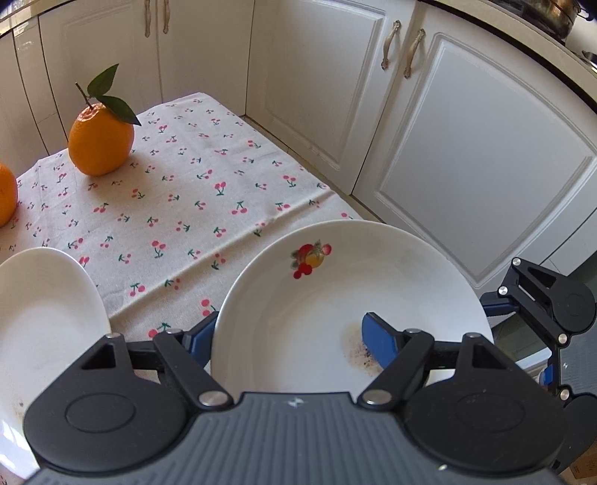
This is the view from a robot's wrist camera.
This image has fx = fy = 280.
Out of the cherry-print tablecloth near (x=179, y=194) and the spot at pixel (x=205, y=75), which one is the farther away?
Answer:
The spot at pixel (x=205, y=75)
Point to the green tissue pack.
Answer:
Not found
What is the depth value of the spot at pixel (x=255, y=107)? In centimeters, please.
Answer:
~107.1 centimeters
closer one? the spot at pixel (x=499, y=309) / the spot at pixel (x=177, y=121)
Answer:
The spot at pixel (x=499, y=309)
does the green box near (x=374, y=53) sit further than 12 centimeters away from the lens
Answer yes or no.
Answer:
No green box in view
